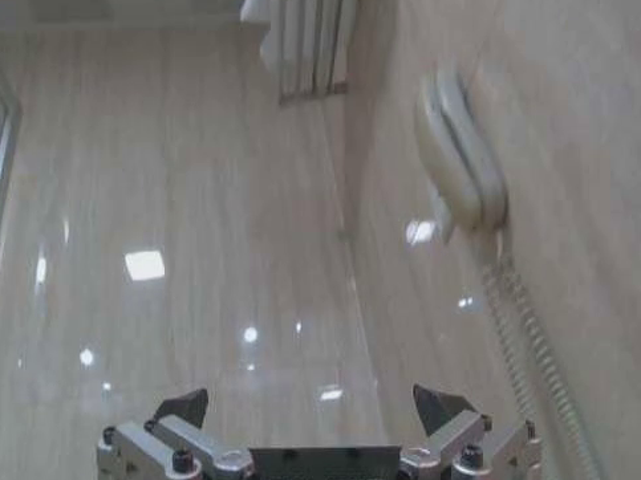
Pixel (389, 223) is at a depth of 0.942 metres.
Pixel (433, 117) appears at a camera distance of 0.589 metres.
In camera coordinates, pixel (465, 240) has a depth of 0.626 metres.
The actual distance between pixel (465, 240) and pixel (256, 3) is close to 0.627 metres.
